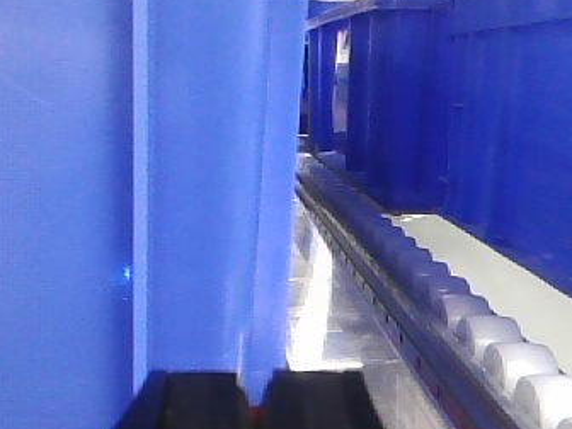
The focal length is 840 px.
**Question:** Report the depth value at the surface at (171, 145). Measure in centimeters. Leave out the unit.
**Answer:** 19.8

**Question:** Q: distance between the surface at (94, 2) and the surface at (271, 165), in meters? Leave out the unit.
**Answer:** 0.061

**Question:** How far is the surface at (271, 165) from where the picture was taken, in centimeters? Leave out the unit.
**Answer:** 21.5

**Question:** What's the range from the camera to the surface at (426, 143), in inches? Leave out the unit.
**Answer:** 25.5

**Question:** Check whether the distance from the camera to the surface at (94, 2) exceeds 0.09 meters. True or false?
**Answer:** True.

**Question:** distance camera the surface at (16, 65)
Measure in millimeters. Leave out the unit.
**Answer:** 186

